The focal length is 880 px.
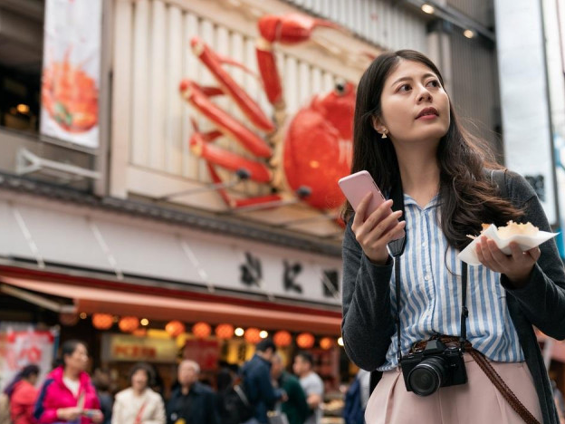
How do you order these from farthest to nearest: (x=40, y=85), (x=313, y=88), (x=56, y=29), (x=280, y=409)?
(x=313, y=88) > (x=40, y=85) > (x=56, y=29) > (x=280, y=409)

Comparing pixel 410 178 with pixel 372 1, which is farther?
pixel 372 1

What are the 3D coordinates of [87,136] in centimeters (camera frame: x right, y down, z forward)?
(-283, -110, 1278)

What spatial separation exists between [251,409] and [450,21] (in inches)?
574

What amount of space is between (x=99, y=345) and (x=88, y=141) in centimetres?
319

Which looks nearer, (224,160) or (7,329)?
(7,329)

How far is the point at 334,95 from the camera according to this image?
16.2m

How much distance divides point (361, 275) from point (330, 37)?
17223mm

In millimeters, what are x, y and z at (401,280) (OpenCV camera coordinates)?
(287, 165, 2099)

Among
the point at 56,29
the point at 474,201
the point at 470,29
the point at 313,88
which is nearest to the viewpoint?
the point at 474,201

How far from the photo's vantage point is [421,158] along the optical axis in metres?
2.24

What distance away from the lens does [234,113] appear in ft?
52.5

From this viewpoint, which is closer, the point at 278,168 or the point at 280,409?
the point at 280,409

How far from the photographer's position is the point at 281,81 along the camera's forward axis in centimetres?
1621

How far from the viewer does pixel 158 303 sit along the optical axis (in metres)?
12.7

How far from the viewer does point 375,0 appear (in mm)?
20596

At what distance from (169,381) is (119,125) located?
435cm

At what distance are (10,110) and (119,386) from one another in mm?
4741

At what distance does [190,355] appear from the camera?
14.8 meters

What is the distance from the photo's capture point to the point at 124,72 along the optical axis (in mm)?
14206

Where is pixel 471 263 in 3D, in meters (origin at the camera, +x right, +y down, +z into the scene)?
(0.39, 0.11, 1.79)

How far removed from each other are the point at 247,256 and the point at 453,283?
46.6 feet

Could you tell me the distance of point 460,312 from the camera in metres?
1.99
